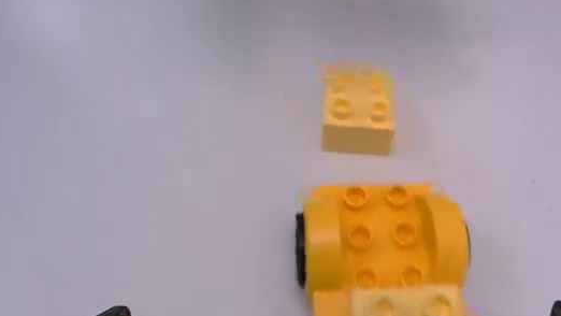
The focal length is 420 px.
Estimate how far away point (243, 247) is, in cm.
16.8
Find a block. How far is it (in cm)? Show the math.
Position in the image: (360, 96)
Opposite edges: (357, 153), (362, 69)
Size in the image = √((362 - 357)² + (153 - 69)²) = 84 px
Real size ≈ 4.0 cm
Distance = focal length × real size / size in the image = 420 × 4.0 / 84 = 20.0 cm
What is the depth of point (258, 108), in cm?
20.9
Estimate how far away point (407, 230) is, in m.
0.155
